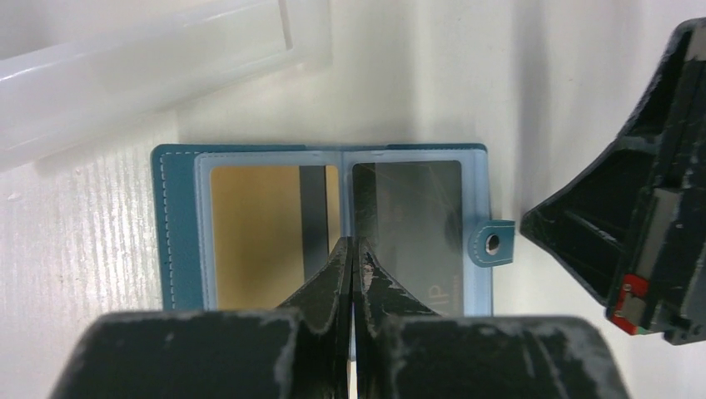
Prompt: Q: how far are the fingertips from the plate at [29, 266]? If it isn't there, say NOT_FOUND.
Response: NOT_FOUND

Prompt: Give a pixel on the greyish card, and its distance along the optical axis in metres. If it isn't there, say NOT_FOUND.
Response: [417, 216], 0.176 m

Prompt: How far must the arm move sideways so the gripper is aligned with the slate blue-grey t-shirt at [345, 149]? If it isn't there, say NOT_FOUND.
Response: NOT_FOUND

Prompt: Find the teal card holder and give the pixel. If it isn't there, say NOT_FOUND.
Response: [175, 233]

